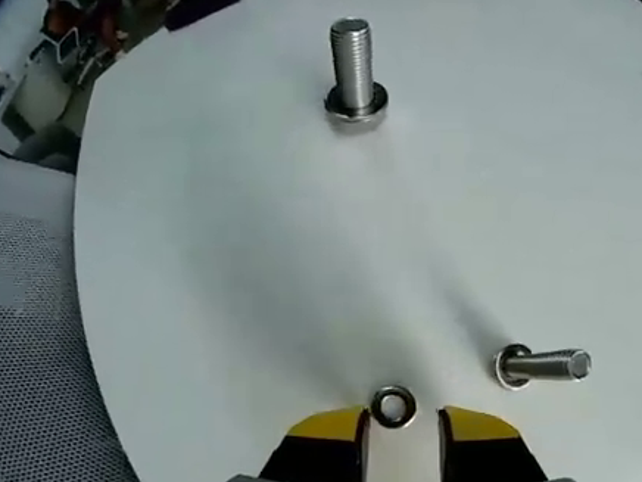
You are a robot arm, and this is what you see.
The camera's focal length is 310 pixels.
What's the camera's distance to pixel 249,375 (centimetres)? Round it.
I'd say 13 centimetres.
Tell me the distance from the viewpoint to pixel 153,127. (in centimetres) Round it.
That's 22 centimetres.
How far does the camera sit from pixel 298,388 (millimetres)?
126 millimetres, roughly.
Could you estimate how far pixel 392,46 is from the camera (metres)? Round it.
Maybe 0.20 metres.
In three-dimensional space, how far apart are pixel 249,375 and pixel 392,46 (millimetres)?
My estimate is 236 millimetres.
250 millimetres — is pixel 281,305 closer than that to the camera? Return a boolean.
True
